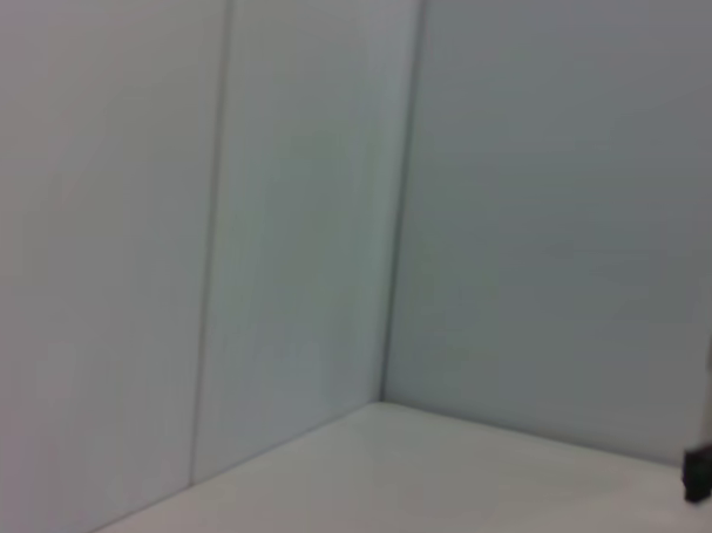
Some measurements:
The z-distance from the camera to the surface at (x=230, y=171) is 23.9 inches.
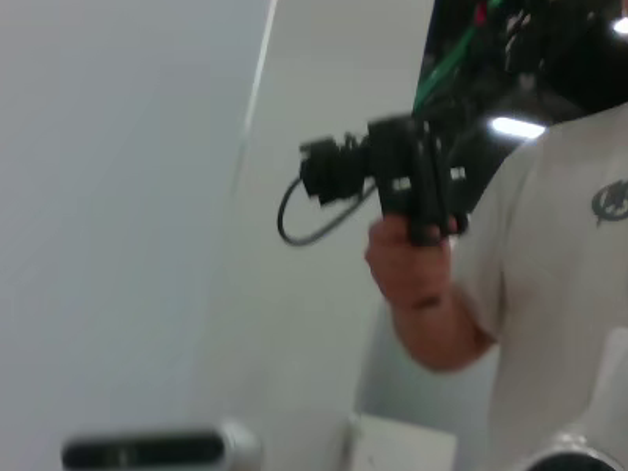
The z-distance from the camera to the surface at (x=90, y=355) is 31.4 inches.
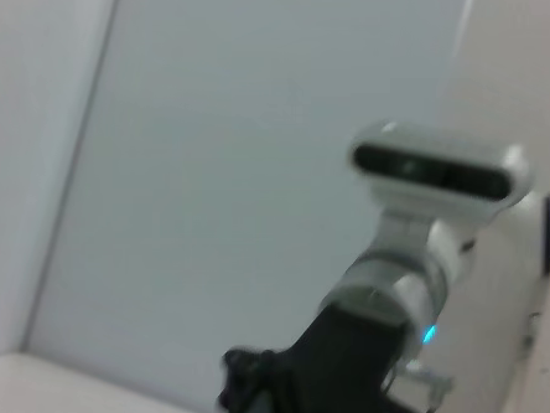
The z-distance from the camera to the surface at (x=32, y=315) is 34.9 inches.
